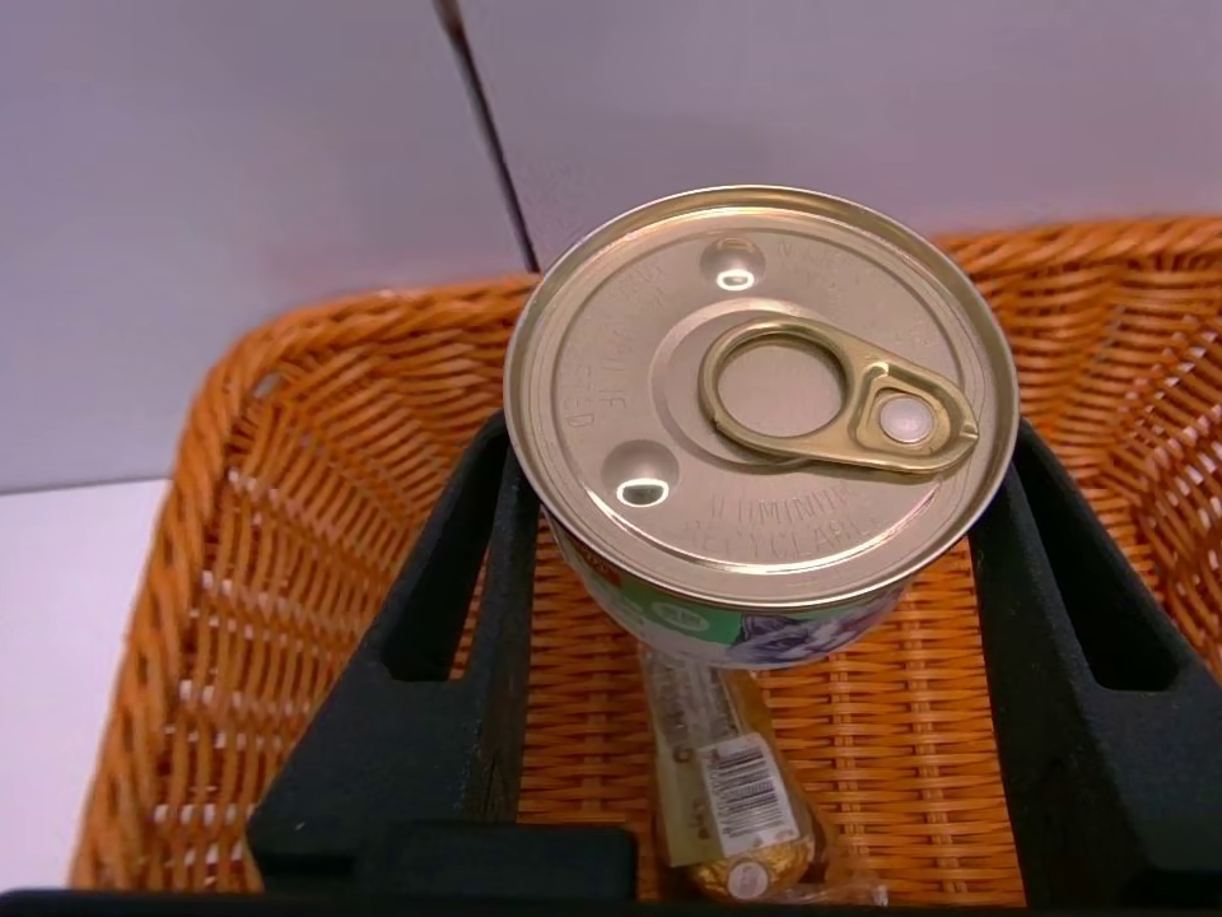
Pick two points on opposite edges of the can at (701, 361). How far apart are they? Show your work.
Real size ~ 6.3 cm
Opposite edges: (578, 242), (917, 570)
Size in the image = sqrt((917 - 578)**2 + (570 - 242)**2) = 472 px
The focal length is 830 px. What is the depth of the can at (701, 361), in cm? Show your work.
Depth = focal length * real size / size in the image = 830 * 6.3 / 472 = 11.1 cm
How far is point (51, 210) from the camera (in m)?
0.201
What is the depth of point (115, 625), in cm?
28.5
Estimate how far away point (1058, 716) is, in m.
0.083
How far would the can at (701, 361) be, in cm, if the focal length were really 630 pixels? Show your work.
Depth = focal length * real size / size in the image = 630 * 6.3 / 472 = 8.4 cm
